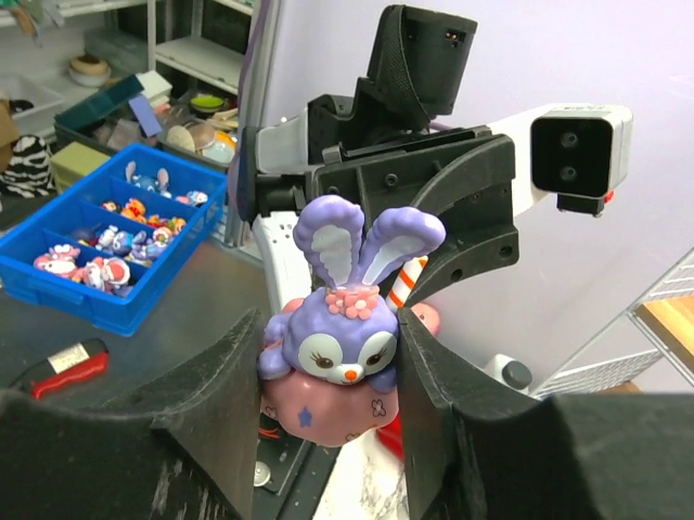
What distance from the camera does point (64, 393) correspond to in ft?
1.750

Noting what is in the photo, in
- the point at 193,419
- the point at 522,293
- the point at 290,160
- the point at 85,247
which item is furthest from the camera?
the point at 522,293

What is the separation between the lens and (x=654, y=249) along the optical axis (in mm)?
574

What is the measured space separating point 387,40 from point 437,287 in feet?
0.518

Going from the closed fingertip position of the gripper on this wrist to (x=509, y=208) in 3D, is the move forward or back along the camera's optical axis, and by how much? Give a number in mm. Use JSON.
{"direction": "forward", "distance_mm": 79}

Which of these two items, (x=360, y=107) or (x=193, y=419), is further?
(x=360, y=107)

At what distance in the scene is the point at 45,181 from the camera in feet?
5.370

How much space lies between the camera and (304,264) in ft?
1.784

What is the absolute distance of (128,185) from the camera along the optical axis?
0.754m

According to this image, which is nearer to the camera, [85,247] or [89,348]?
[89,348]

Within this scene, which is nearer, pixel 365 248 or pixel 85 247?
pixel 365 248

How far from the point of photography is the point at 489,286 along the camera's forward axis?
69.6 cm

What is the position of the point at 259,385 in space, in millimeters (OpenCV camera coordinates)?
(-26, 36, 123)

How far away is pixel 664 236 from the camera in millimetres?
560

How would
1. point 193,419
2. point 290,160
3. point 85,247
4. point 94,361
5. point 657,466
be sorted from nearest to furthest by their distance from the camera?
point 657,466 → point 193,419 → point 290,160 → point 94,361 → point 85,247

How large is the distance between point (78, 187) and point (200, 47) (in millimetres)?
2040

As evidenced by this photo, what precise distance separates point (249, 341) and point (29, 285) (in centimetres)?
61.5

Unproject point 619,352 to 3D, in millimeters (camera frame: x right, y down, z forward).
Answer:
(439, 147, 685)

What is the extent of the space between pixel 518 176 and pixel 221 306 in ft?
1.880

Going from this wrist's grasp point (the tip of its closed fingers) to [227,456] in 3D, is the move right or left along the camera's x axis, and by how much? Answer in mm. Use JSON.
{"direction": "left", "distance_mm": 20}

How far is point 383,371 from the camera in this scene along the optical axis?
13.2cm

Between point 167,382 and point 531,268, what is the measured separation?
2.129 feet

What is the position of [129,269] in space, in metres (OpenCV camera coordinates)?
(-0.331, 0.010, 0.635)

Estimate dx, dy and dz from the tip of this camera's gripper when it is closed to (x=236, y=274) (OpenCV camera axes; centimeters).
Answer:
(-19.6, 0.2, 61.3)

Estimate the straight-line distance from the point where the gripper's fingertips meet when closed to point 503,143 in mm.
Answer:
122

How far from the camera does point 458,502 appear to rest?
0.222 ft

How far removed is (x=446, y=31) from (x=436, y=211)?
125mm
